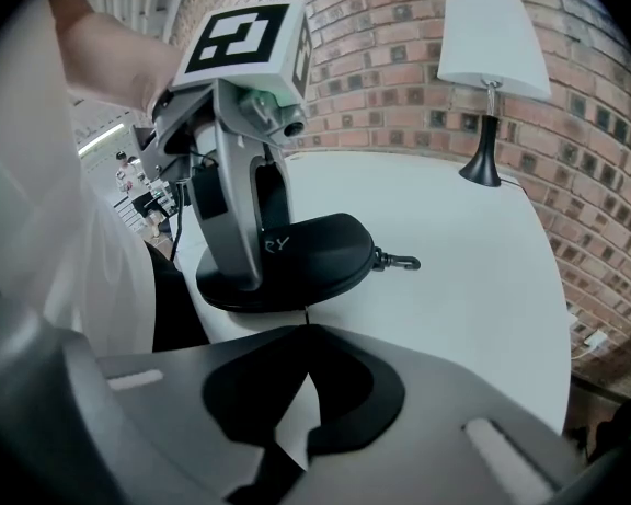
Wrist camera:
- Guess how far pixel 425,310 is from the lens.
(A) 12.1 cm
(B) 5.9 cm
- (A) 12.1 cm
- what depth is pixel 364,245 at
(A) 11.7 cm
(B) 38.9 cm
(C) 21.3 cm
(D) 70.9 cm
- (A) 11.7 cm
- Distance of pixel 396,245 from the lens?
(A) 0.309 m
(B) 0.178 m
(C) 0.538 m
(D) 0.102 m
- (B) 0.178 m
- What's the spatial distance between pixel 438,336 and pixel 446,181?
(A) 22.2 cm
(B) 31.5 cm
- (B) 31.5 cm
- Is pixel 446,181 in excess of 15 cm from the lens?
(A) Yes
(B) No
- (A) Yes
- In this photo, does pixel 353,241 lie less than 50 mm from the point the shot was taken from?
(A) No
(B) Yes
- (A) No
